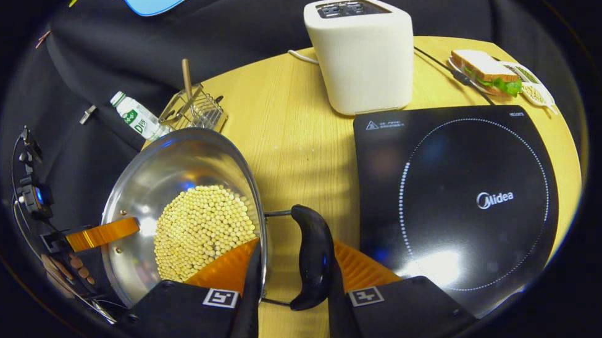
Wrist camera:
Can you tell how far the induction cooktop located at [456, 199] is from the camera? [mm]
About 138 mm
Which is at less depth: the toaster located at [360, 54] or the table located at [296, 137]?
The toaster
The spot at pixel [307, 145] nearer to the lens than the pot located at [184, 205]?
No
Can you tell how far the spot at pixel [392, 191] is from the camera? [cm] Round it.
About 17 cm
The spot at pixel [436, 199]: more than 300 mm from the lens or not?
No
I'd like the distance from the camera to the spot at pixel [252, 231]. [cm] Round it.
About 19 cm
